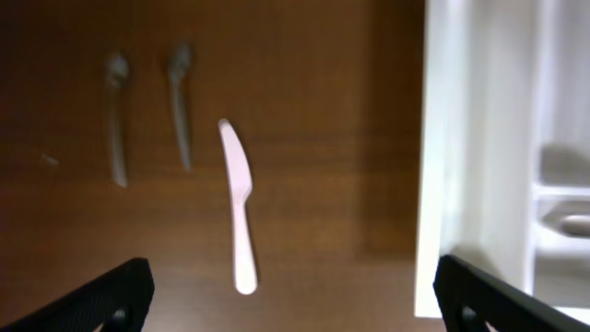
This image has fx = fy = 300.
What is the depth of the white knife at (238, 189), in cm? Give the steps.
Actual size ≈ 17.2 cm
Opposite edges: (232, 128), (249, 293)
Size in the image = √((249 - 232)² + (293 - 128)²) = 166 px
Distance = focal length × actual size / size in the image = 300 × 17.2 / 166 = 31.1 cm
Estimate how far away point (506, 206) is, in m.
0.273
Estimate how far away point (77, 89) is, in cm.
31.9
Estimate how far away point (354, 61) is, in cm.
30.4
